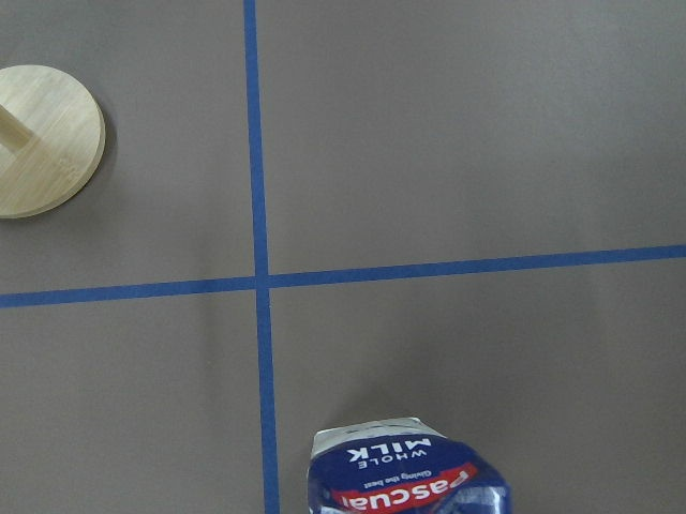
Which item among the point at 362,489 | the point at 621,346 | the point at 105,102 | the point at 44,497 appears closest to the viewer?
the point at 362,489

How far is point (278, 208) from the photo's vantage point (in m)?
0.386

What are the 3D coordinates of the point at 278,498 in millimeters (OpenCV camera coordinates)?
(-44, 161, 336)

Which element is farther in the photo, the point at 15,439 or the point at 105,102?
the point at 105,102

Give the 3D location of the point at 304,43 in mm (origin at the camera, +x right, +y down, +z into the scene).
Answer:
(-33, -184, 423)

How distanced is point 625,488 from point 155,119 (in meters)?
0.444

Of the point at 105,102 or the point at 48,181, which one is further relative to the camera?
the point at 105,102

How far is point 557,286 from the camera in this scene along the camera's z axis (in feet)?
1.235

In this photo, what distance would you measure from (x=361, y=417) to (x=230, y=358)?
0.334 ft

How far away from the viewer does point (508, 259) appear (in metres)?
0.381

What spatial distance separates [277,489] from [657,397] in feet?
0.912

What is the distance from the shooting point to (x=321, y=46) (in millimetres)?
422

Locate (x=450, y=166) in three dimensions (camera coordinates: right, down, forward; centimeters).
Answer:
(8.6, -7.5, 39.8)

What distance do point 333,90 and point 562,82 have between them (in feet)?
0.631

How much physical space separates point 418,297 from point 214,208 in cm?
17.0

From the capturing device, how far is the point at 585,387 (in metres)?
0.359

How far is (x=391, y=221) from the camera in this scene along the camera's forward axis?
0.386 meters

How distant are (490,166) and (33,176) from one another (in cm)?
35.1

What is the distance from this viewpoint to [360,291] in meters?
0.372

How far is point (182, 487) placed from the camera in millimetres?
336

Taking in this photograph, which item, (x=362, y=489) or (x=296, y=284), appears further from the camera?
(x=296, y=284)

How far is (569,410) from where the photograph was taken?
355 mm

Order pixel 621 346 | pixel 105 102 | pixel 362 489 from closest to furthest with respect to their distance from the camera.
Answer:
pixel 362 489, pixel 621 346, pixel 105 102
